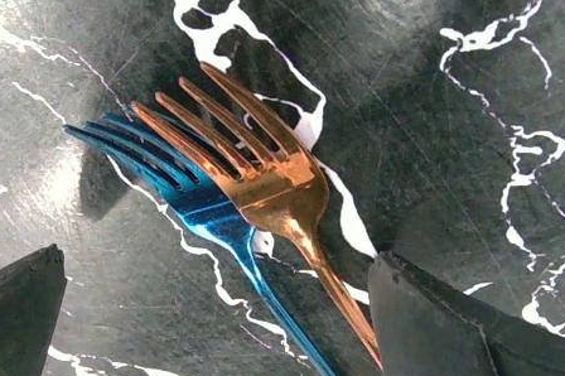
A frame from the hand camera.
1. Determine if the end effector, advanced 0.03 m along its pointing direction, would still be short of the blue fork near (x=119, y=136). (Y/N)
N
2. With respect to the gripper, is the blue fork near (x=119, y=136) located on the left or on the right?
left
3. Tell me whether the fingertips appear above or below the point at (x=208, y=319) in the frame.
above
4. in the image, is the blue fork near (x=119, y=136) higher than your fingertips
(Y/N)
Y
